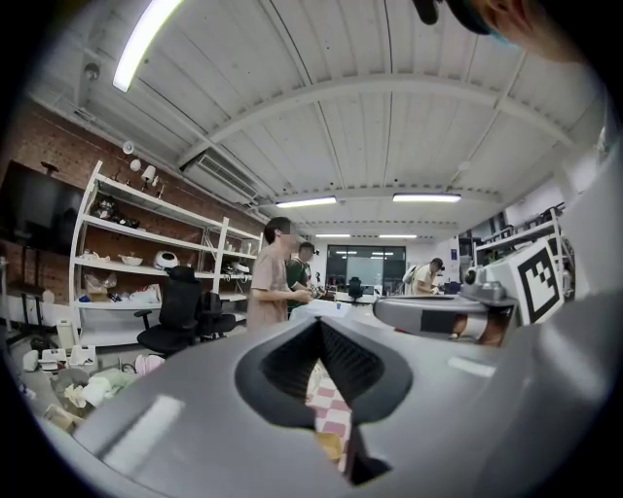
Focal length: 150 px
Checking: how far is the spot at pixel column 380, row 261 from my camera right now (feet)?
18ft.
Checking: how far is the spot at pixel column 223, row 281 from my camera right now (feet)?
9ft.
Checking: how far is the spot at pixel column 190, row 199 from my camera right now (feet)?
7ft.
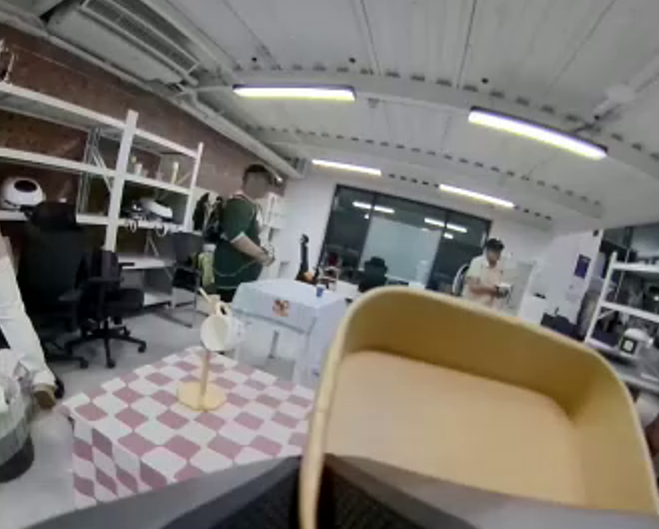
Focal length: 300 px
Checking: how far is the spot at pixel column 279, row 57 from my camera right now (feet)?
9ft.
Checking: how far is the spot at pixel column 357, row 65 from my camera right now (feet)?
8ft.
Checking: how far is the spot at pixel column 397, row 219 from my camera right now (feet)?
20ft.
